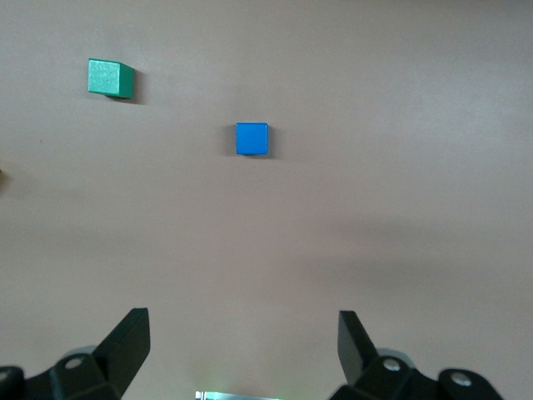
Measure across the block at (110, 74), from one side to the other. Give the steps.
Actual size ≈ 5.1 cm
Edge pixels: (108, 95), (112, 61)
Apparent size = √((112 - 108)² + (95 - 61)²) = 34 px
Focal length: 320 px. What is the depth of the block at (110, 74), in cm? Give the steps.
Distance from the camera = focal length × actual size / apparent size = 320 × 5.1 / 34 = 48.0 cm
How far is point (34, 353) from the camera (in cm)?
64.5
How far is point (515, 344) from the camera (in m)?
0.65
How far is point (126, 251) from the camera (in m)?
0.60
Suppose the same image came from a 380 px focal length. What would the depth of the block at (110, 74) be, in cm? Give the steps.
Distance from the camera = focal length × actual size / apparent size = 380 × 5.1 / 34 = 57.0 cm
